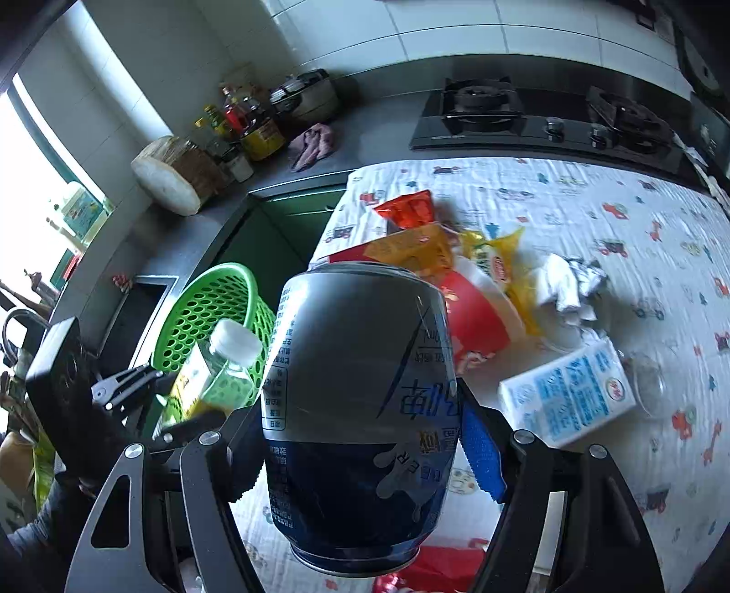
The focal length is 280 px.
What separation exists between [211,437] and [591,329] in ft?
0.88

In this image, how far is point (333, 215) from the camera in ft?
1.42

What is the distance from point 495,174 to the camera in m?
0.36

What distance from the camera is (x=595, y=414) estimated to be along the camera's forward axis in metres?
0.14

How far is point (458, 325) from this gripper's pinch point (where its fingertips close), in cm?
9.4

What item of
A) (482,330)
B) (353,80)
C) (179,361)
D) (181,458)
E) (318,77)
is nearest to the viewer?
(181,458)

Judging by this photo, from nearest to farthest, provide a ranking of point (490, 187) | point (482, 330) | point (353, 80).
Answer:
point (482, 330), point (490, 187), point (353, 80)

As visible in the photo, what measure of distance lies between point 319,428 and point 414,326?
0.04 m

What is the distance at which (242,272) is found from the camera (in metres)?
0.42

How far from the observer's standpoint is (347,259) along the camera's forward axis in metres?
0.27

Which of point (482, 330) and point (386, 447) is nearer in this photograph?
point (386, 447)

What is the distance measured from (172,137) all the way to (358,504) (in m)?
0.89

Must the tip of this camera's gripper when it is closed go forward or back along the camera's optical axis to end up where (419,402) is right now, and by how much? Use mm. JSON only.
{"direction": "back", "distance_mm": 42}

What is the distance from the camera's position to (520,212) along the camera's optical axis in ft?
1.02

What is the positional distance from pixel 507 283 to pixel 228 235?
25.81 inches

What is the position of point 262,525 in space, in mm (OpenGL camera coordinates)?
(-108, -229, -219)

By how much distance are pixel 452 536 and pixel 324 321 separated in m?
0.22

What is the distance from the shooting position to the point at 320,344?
87mm

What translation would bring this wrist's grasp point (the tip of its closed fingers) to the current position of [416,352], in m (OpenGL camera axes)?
(0.016, 0.023, 0.038)

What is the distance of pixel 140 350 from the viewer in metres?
0.50

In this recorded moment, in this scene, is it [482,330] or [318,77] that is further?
[318,77]

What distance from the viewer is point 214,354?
0.19m

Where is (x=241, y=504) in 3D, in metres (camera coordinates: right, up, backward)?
(-0.138, -0.219, -0.238)

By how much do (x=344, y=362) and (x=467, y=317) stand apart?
13.1 centimetres

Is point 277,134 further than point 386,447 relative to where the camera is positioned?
Yes

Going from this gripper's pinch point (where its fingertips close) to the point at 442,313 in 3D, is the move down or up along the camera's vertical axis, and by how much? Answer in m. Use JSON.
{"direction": "up", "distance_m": 0.035}

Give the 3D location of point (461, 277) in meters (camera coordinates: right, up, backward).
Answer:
(0.073, 0.025, -0.200)
